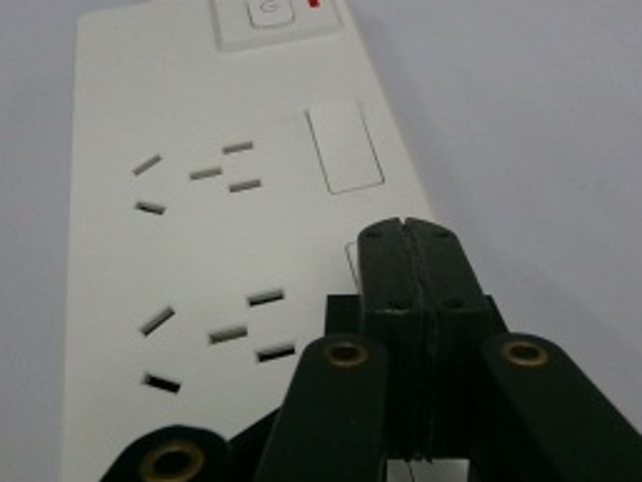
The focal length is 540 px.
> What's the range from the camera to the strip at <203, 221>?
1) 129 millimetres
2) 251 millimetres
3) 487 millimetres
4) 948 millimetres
1) 129 millimetres
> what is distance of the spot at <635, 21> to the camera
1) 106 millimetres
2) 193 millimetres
2) 193 millimetres
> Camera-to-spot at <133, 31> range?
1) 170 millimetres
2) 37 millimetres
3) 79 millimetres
1) 170 millimetres
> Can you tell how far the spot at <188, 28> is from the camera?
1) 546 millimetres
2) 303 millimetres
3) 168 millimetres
3) 168 millimetres
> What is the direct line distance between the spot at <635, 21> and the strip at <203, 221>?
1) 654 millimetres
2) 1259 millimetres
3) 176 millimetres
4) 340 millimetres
3) 176 millimetres
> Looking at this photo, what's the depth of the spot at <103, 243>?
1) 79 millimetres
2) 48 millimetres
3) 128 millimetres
3) 128 millimetres
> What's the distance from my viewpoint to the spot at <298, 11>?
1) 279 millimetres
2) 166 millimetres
2) 166 millimetres
